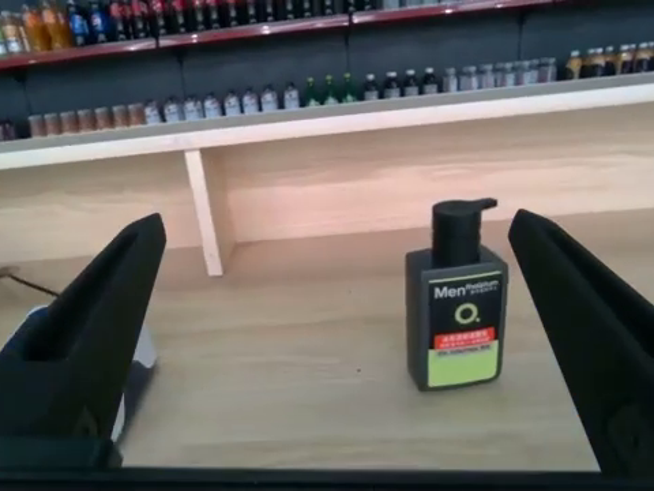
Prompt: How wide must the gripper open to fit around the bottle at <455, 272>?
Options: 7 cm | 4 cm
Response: 7 cm

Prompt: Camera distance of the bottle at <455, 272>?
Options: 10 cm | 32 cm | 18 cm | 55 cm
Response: 32 cm

